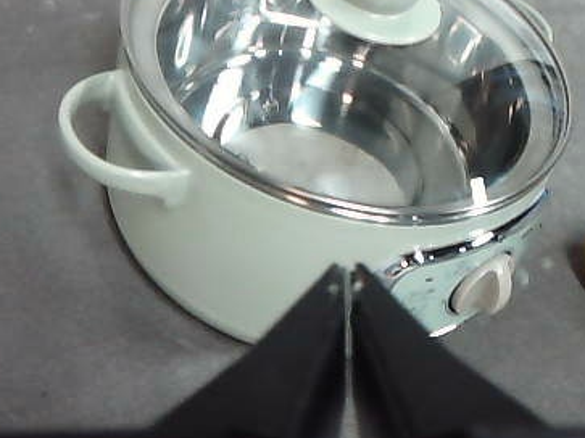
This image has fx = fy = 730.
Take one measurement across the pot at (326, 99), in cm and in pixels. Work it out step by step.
Actual size: about 22.4 cm
Opposite edges: (121, 24), (523, 250)
Size in pixels = sqrt((523 - 121)^2 + (250 - 24)^2) = 461 px
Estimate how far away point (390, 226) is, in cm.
30.9
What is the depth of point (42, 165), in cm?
45.5
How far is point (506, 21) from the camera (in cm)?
45.4
